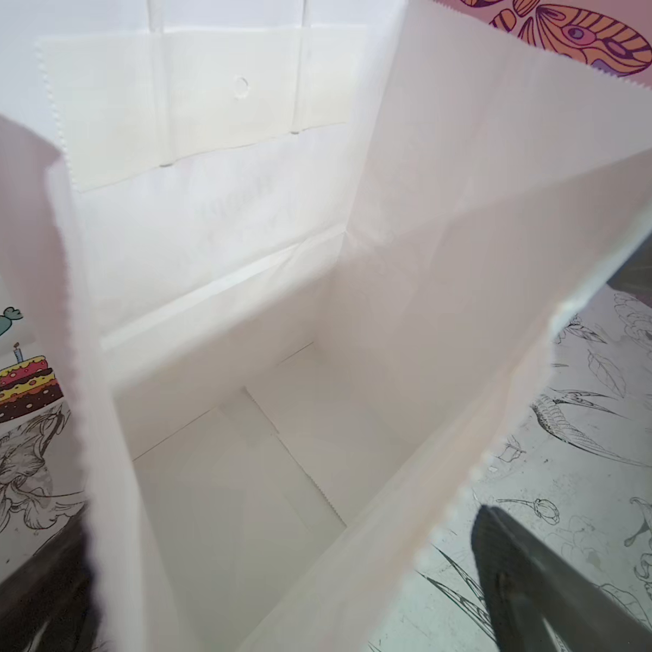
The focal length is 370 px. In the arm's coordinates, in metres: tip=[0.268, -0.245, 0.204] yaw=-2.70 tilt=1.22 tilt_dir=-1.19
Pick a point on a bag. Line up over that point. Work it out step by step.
Bag: pixel (299, 304)
Going straight down, the gripper lands at: (252, 618)
Gap right in the picture ≈ 0.017 m
Gap up in the picture ≈ 0.184 m
Picture right, in the arm's axes = (cos(yaw), sin(yaw)) = (cos(-2.70), sin(-2.70)) = (-0.904, -0.427)
Picture up, in the arm's axes = (-sin(yaw), cos(yaw)) = (0.427, -0.904)
Move = gap right × picture right + gap up × picture up = 0.017 × (-0.904, -0.427) + 0.184 × (0.427, -0.904) = (0.063, -0.174) m
New position = tip + move = (0.268, -0.245) + (0.063, -0.174) = (0.331, -0.419) m
Distance to move = √(0.063² + (-0.174)²) = 0.185 m
Lined up before the move (within 0.02 m)? 0.185 ≥ 0.02, so no
